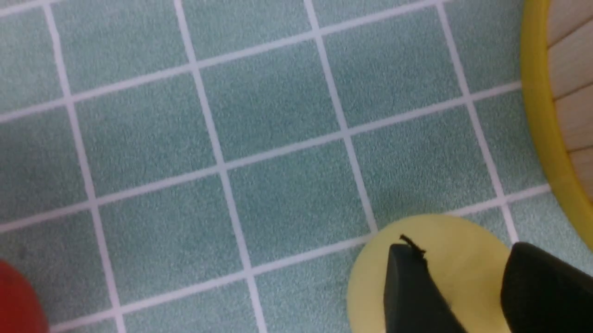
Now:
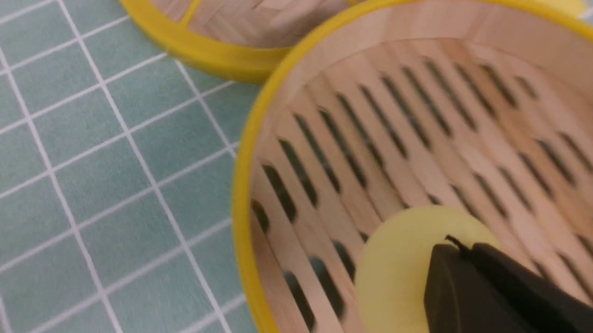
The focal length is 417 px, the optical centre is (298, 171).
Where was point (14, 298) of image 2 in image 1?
[202, 13]
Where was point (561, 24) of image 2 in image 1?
out of view
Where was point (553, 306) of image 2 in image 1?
on the gripper
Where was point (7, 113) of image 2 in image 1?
out of view
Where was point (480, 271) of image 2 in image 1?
on the gripper
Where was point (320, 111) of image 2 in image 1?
out of view
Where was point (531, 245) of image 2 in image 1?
out of view
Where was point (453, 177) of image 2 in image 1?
out of view
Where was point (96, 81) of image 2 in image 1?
out of view
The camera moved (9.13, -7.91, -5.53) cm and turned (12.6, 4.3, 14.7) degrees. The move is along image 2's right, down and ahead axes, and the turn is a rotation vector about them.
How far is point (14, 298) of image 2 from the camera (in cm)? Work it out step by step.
Same point in image 1: (202, 13)
Lens distortion: small
With the camera's turn undone = (202, 13) rotated by (-12.6, -4.3, -14.7) degrees = (149, 140)
Disparity in y = 140 - 298 = -158 px
Pixels from centre = 140 - 171 = -31 px
Depth = (focal length · move down - pixels from centre · move ahead) / disparity = (417 · (-7.91) - (-31) · (-5.53)) / (-158) = (-3298.47 - 171.43) / (-158) = -3469.9 / (-158) = 22.0 cm
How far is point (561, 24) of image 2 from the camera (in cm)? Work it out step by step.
Same point in image 1: out of view, so can't triangulate
Depth ≈ 22.3 cm
